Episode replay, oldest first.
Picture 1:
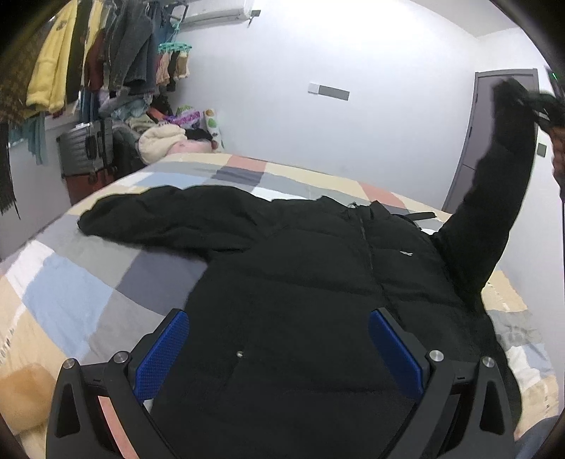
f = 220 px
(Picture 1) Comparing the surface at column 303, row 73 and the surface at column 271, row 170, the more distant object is the surface at column 303, row 73.
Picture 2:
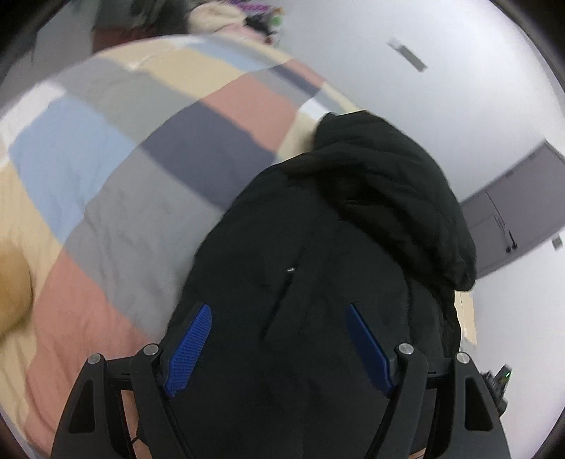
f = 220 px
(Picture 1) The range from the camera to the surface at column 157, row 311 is 0.28 meters.
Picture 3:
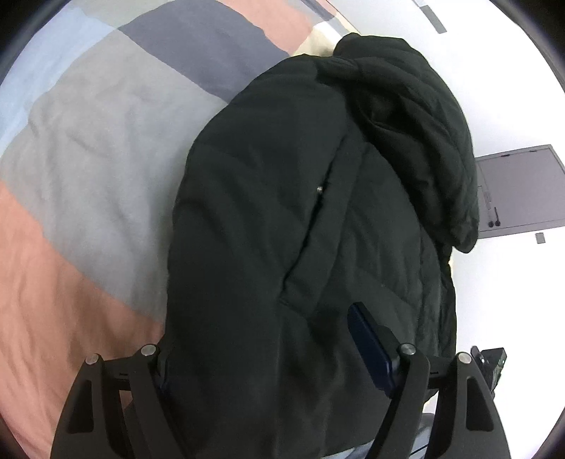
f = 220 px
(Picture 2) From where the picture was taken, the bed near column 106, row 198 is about 0.18 meters away.
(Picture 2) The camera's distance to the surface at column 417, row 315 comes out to 0.29 meters.
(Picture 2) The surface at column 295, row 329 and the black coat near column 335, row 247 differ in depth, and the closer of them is the surface at column 295, row 329.
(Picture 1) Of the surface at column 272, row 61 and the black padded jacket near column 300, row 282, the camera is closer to the black padded jacket near column 300, row 282.
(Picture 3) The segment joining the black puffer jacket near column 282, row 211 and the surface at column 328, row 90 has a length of 0.12 meters.
